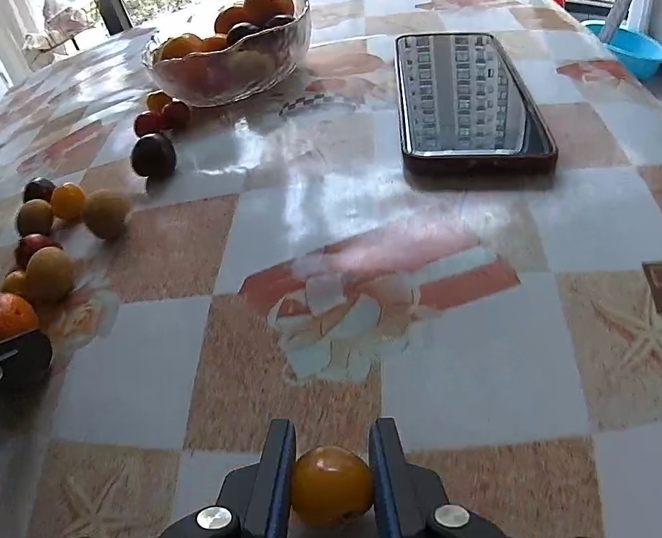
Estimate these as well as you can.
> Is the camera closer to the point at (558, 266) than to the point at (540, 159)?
Yes.
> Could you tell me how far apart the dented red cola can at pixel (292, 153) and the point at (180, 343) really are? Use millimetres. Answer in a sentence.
I don't see any dented red cola can in this image.
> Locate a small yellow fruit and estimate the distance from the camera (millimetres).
(332, 485), 93 mm
